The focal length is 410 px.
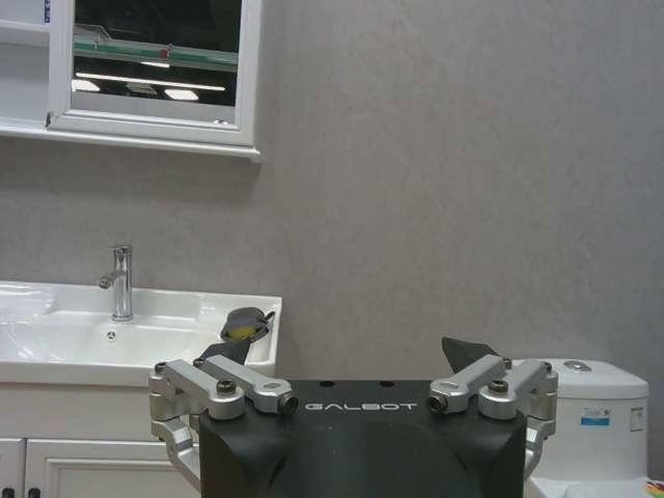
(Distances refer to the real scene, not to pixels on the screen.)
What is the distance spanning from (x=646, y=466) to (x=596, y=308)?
0.47 metres

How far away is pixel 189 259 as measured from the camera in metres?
1.11

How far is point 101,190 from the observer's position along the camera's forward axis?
1.07 meters

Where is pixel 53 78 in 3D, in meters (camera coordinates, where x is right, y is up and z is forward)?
(-0.637, 0.406, 0.937)

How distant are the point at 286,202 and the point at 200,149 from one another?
26.6 centimetres

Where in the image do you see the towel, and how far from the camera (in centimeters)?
[247, 325], 91.5 centimeters

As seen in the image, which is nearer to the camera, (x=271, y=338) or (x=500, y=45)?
(x=271, y=338)

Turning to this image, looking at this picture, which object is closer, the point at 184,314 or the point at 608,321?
the point at 184,314

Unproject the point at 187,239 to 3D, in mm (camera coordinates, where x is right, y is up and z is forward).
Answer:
(-380, 35, 1104)

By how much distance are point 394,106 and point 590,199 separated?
2.146 ft

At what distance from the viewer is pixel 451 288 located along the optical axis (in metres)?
1.19

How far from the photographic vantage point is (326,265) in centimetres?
114.8

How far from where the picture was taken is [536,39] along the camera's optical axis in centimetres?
115.3

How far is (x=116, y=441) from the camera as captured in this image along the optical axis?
660 mm

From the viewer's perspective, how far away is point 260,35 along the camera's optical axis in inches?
39.08

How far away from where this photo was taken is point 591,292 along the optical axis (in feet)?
4.01

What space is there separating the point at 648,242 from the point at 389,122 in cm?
88.0

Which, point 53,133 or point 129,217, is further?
point 129,217
